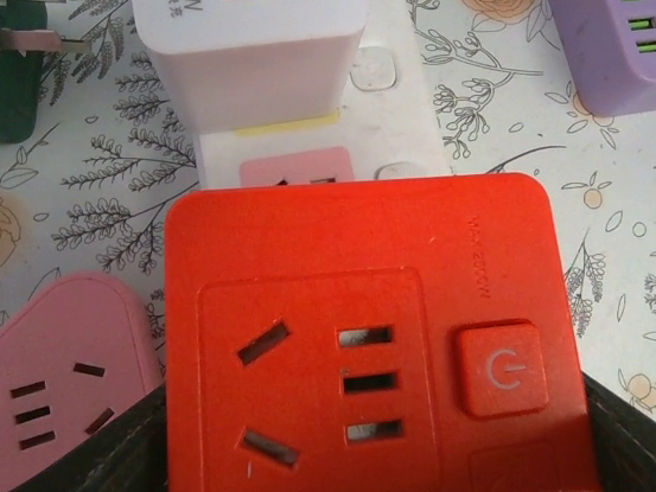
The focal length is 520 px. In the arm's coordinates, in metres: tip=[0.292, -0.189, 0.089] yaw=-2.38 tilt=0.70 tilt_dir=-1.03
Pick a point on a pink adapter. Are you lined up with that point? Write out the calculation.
Pink adapter: pixel (17, 396)
Spot straight below the gripper: (377, 401)
Error right in the picture ≈ -0.084 m
Error up in the picture ≈ -0.001 m
Picture right, in the arm's axes = (cos(yaw), sin(yaw)) = (cos(-2.38), sin(-2.38)) = (-0.724, -0.690)
Picture up, in the arm's axes = (-sin(yaw), cos(yaw)) = (0.690, -0.724)
Move = error right × picture right + error up × picture up = -0.084 × (-0.724, -0.690) + (-0.001) × (0.690, -0.724) = (0.060, 0.059) m
Goal = tip + move = (0.292, -0.189) + (0.060, 0.059) = (0.352, -0.130) m
Distance to move = √(0.060² + 0.059²) = 0.084 m
Lined up (within 0.02 m)? 0.084 ≥ 0.02, so no
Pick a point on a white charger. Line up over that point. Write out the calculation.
White charger: pixel (243, 29)
Spot straight below the gripper: (377, 401)
Error right in the picture ≈ -0.028 m
Error up in the picture ≈ 0.076 m
Picture right, in the arm's axes = (cos(yaw), sin(yaw)) = (cos(-2.38), sin(-2.38)) = (-0.724, -0.690)
Picture up, in the arm's axes = (-sin(yaw), cos(yaw)) = (0.690, -0.724)
Move = error right × picture right + error up × picture up = -0.028 × (-0.724, -0.690) + 0.076 × (0.690, -0.724) = (0.073, -0.036) m
Goal = tip + move = (0.292, -0.189) + (0.073, -0.036) = (0.365, -0.225) m
Distance to move = √(0.073² + (-0.036)²) = 0.081 m
Lined up before moving (within 0.02 m)? 0.081 ≥ 0.02, so no
